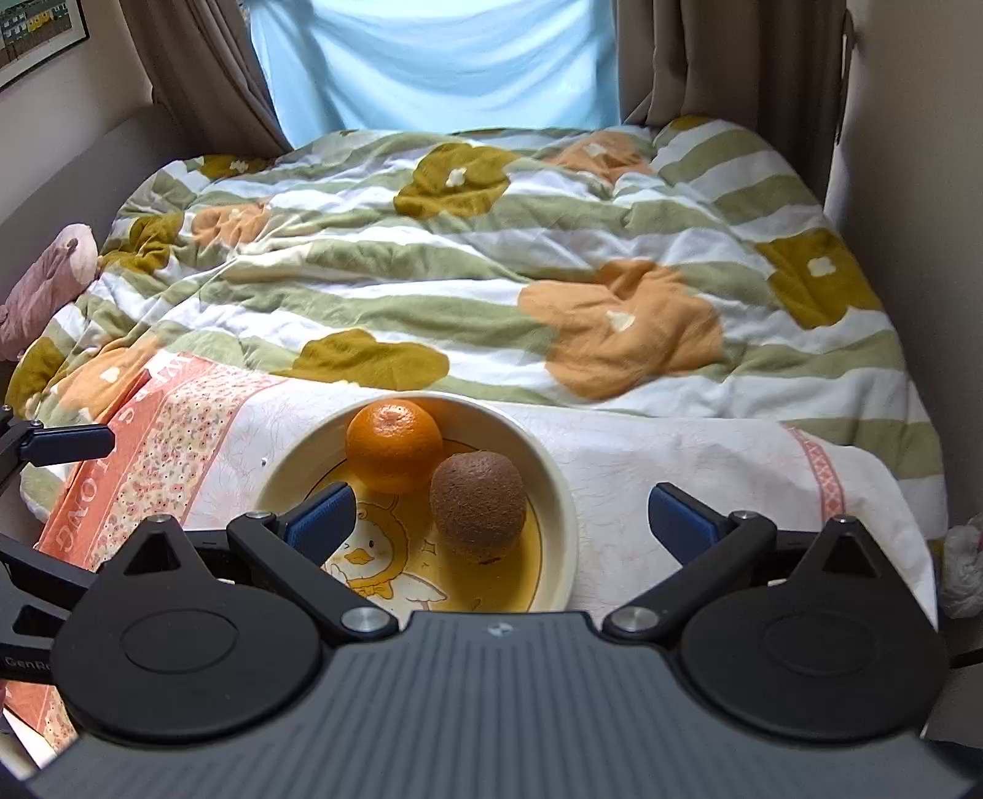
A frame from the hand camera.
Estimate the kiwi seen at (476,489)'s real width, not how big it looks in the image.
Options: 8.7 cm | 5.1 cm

5.1 cm

